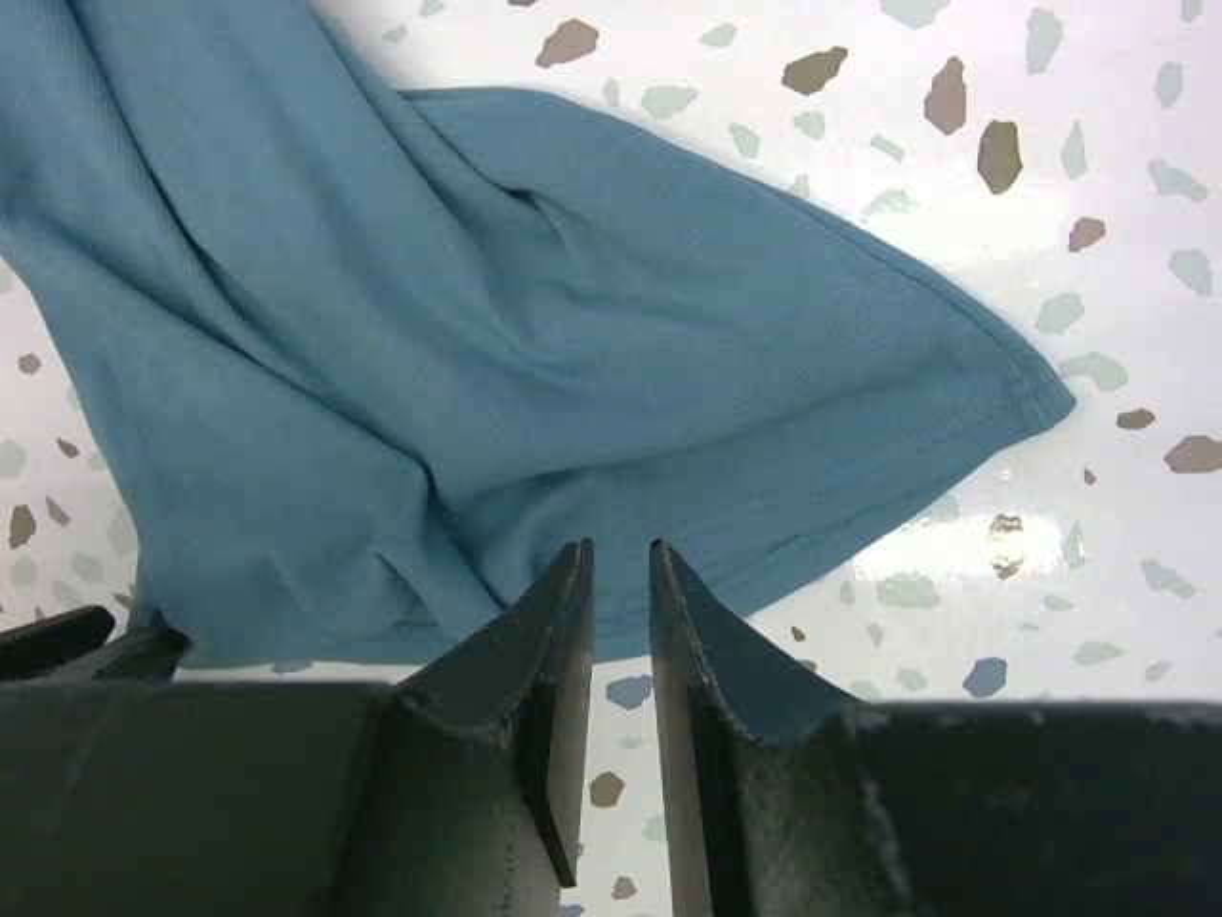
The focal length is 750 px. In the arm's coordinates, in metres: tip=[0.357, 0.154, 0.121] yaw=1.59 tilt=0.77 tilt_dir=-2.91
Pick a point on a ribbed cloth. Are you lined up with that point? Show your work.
Ribbed cloth: pixel (392, 344)
Going straight down, the gripper lands at: (683, 485)
Error right in the image ≈ -0.084 m
Error up in the image ≈ 0.046 m
Image right, in the arm's axes = (cos(yaw), sin(yaw)) = (cos(1.59), sin(1.59)) = (-0.019, 1.000)
Image up, in the arm's axes = (-sin(yaw), cos(yaw)) = (-1.000, -0.019)
Move = error right · image right + error up · image up = -0.084 · (-0.019, 1.000) + 0.046 · (-1.000, -0.019) = (-0.044, -0.085) m
Goal = tip + move = (0.357, 0.154) + (-0.044, -0.085) = (0.313, 0.069) m
Length of the move = √((-0.044)² + (-0.085)²) = 0.096 m
Lined up (within 0.02 m)? 0.096 ≥ 0.02, so no
